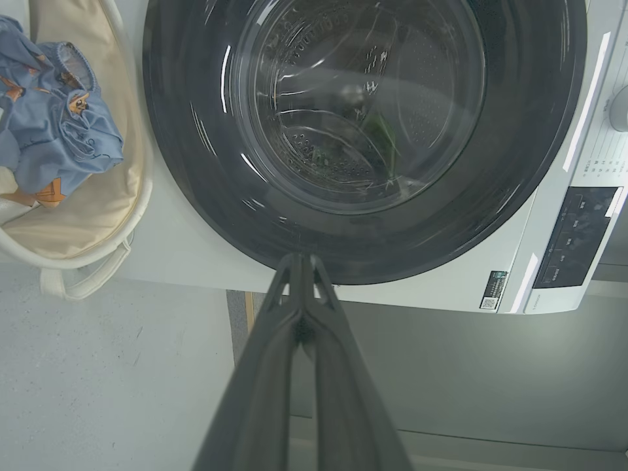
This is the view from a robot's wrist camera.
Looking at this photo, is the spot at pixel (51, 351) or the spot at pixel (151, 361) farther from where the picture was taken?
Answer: spot at pixel (151, 361)
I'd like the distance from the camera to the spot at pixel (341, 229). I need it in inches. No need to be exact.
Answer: 18
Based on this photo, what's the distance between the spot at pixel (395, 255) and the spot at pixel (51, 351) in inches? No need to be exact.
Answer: 24
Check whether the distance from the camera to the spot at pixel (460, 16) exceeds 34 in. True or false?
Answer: false
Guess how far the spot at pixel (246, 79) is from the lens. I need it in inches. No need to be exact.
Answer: 16
